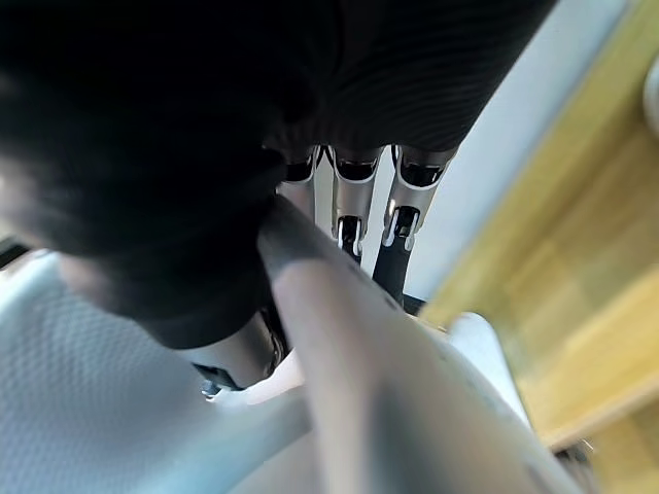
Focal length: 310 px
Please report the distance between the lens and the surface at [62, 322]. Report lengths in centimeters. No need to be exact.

Close to 6 cm.

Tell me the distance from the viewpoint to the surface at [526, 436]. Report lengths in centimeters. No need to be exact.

Maybe 8 cm.

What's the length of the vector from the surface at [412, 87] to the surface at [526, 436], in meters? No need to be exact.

I'd say 0.09 m.

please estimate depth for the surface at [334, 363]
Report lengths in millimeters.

Its depth is about 57 mm.

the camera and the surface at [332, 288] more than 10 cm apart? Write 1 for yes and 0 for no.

0

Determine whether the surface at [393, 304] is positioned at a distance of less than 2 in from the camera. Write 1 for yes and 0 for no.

0

